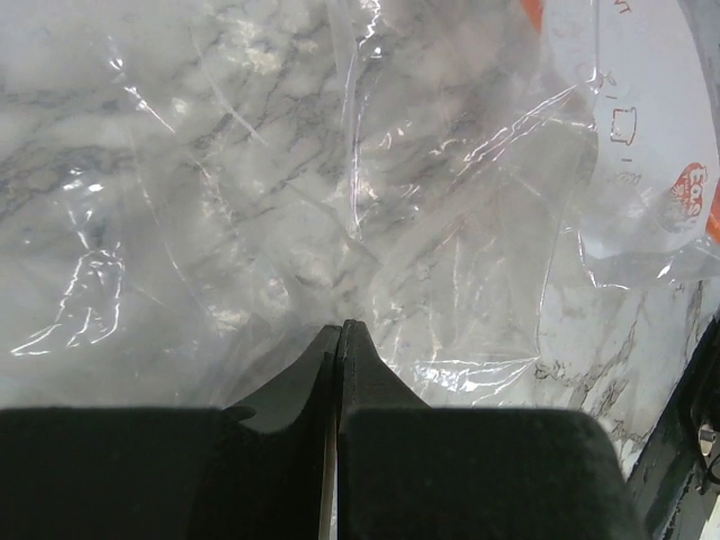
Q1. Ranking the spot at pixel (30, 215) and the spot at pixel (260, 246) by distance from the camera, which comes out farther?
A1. The spot at pixel (260, 246)

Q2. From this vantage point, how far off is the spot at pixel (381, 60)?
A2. 18.0 cm

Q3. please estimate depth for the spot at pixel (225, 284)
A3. 14.2 cm

